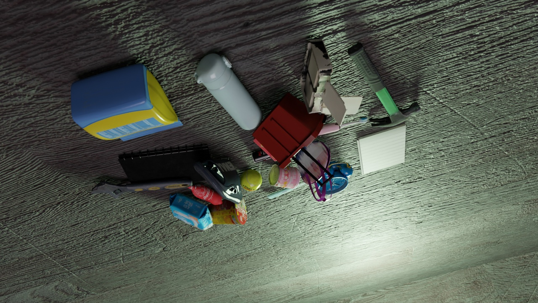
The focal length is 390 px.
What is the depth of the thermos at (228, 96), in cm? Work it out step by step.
Opposite edges: (200, 59), (261, 121)
True size parallel to the image plane ≈ 18.8 cm
Size in pixels = sqrt((261 - 200)^2 + (121 - 59)^2) = 87 px
Distance from the camera = focal length * true size / size in pixels = 390 * 18.8 / 87 = 84.3 cm
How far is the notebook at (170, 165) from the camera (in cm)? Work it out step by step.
Opposite edges: (121, 166), (210, 156)
True size parallel to the image plane ≈ 25.0 cm
Size in pixels = sqrt((210 - 121)^2 + (166 - 156)^2) = 90 px
Distance from the camera = focal length * true size / size in pixels = 390 * 25.0 / 90 = 108.3 cm
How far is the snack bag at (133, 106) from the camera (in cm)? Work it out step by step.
Opposite edges: (71, 117), (165, 92)
True size parallel to the image plane ≈ 20.7 cm
Size in pixels = sqrt((165 - 71)^2 + (117 - 92)^2) = 97 px
Distance from the camera = focal length * true size / size in pixels = 390 * 20.7 / 97 = 83.2 cm
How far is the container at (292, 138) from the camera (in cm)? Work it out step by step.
Opposite edges: (264, 118), (326, 172)
True size parallel to the image plane ≈ 19.6 cm
Size in pixels = sqrt((326 - 264)^2 + (172 - 118)^2) = 82 px
Distance from the camera = focal length * true size / size in pixels = 390 * 19.6 / 82 = 93.2 cm
